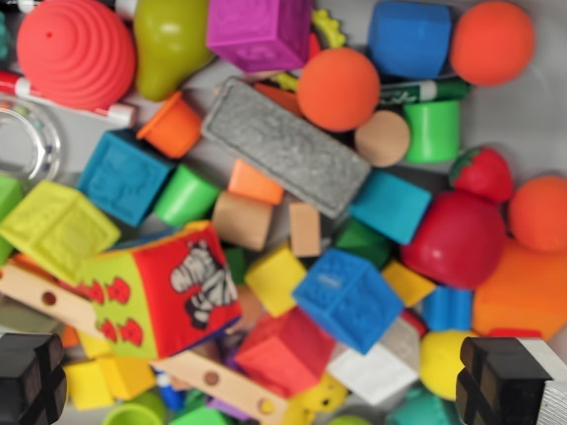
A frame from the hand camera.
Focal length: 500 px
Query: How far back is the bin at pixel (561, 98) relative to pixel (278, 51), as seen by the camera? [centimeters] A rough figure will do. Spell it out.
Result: seven centimetres
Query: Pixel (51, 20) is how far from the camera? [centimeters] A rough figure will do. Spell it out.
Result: thirty-four centimetres
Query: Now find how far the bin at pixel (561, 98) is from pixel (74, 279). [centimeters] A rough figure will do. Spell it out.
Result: forty-two centimetres
